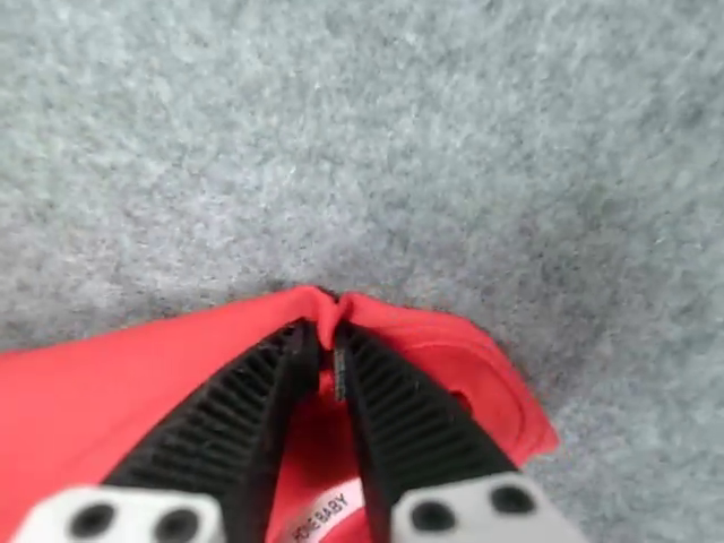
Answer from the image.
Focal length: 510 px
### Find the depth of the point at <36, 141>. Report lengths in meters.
0.123

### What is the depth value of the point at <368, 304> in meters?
0.138

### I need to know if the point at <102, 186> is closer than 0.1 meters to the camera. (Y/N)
N.

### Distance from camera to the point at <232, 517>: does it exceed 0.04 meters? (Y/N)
Y.

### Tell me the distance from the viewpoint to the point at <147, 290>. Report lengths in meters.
0.140

